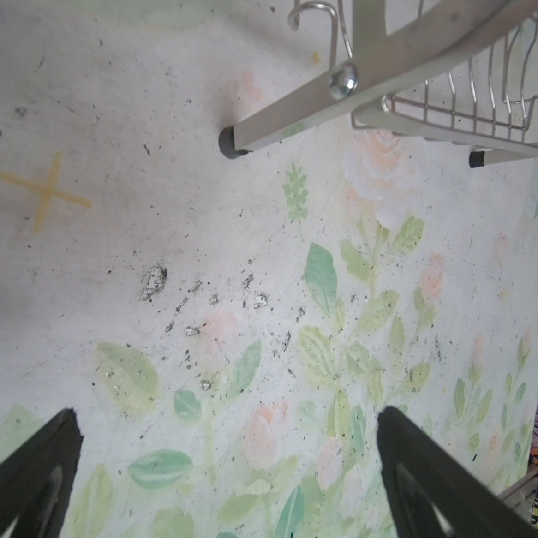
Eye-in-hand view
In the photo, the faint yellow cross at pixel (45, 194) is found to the left of the gripper.
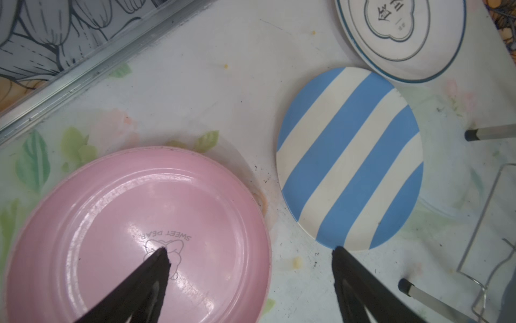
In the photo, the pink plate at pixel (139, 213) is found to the left of the gripper.
